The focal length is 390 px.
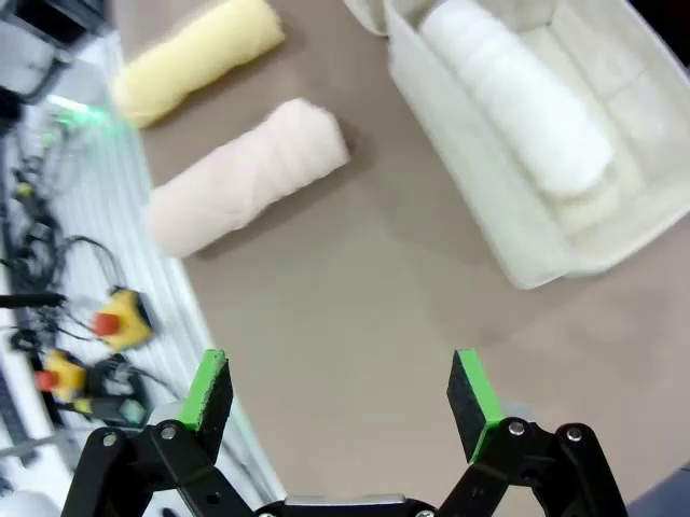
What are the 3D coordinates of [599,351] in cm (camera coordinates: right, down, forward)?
(25.6, 8.7, 33.2)

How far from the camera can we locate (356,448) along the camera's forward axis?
1.229 ft

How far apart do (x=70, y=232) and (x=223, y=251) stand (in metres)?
0.476

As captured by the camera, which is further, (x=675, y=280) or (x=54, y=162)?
(x=54, y=162)

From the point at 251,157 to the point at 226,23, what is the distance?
0.169 metres

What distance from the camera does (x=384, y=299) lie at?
38.0 centimetres

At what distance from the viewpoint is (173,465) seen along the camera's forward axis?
7.8 centimetres

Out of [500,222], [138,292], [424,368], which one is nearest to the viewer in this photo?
[500,222]

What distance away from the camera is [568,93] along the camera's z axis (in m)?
0.276

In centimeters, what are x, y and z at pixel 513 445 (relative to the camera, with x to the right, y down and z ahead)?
(4.3, 4.6, 8.7)

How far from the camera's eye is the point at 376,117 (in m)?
0.391

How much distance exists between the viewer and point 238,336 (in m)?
0.408

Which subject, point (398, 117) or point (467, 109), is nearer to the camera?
point (467, 109)

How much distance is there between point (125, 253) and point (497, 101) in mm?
615

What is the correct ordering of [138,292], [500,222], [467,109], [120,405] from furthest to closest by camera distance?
[138,292] > [120,405] > [500,222] > [467,109]

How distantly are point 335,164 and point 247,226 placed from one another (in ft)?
0.403

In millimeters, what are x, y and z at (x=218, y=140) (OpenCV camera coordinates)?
(-149, -146, 424)

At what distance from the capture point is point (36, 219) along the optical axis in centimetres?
62.1

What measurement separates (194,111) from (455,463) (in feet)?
1.635

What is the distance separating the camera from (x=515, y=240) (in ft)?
0.985

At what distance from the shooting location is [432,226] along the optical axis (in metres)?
0.375

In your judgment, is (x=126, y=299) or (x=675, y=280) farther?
(x=126, y=299)

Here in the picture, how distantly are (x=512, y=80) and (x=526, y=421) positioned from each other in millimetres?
288
